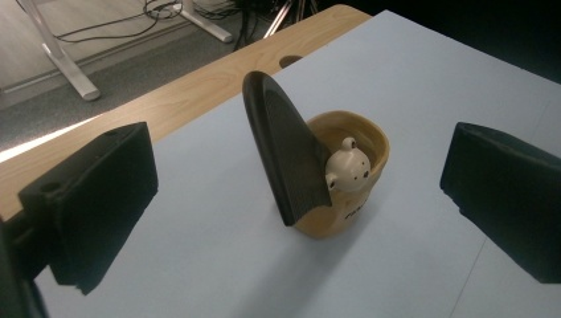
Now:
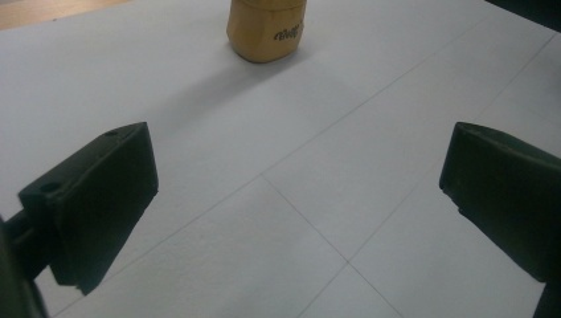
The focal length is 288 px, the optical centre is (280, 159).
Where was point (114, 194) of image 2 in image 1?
on the gripper
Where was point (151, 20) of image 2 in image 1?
[175, 179]
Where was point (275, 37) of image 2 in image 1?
[347, 217]
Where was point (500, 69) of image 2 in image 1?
out of view
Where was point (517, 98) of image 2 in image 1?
out of view
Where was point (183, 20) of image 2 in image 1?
[213, 171]
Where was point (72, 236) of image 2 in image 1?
on the gripper
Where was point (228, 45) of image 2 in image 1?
[276, 209]
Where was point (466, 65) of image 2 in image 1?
hidden
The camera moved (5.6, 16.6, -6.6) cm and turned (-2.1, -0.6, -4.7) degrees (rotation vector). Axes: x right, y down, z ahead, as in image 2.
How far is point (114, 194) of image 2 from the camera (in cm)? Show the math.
In image 1: it moves with the camera, so can't triangulate
Depth ≈ 6.8 cm
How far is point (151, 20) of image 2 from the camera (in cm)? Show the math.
In image 1: (175, 179)
Lens distortion: small
Corrected for the turn = (175, 179) rotated by (2.1, 0.6, 4.7) degrees = (178, 160)
Parallax in y = 160 - 20 = 140 px
Pixels from centre = 160 - 159 = 1 px
Depth = (focal length × move down - pixels from centre × move ahead) / parallax = (288 × 16.6 - 1 × (-6.6)) / 140 = (4780.8 - (-6.6)) / 140 = 4787.4 / 140 = 34.2 cm
